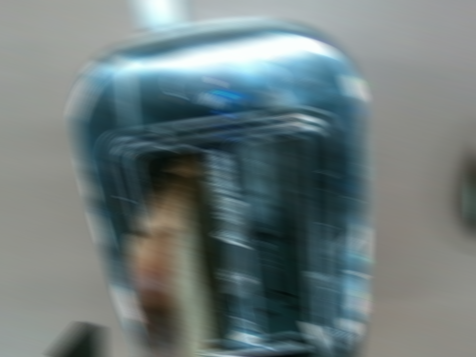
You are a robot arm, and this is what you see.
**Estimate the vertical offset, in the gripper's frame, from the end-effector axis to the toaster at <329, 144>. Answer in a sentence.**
Jog 8.9 centimeters up.

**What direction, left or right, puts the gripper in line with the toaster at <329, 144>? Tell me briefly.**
Right.

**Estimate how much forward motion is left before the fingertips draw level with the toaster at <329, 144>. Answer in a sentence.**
The toaster at <329, 144> is 1.9 centimeters ahead.

